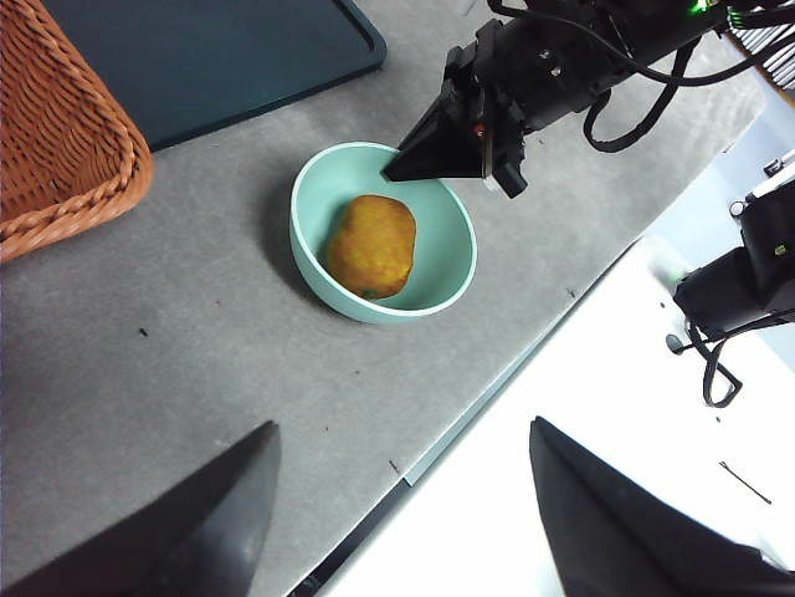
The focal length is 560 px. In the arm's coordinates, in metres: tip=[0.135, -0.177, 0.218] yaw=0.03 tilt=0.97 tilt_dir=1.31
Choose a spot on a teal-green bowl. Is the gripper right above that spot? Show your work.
Teal-green bowl: pixel (343, 173)
Spot straight below the gripper: (251, 556)
Error right in the image ≈ 0.021 m
Error up in the image ≈ 0.227 m
Image right, in the arm's axes = (cos(yaw), sin(yaw)) = (cos(0.03), sin(0.03)) = (1.000, 0.030)
Image up, in the arm's axes = (-sin(yaw), cos(yaw)) = (-0.030, 1.000)
Move = error right × image right + error up × image up = 0.021 × (1.000, 0.030) + 0.227 × (-0.030, 1.000) = (0.014, 0.228) m
Target = tip + move = (0.135, -0.177) + (0.014, 0.228) = (0.149, 0.051) m
Length of the move = √(0.014² + 0.228²) = 0.228 m
Lined up (within 0.02 m)? 0.228 ≥ 0.02, so no
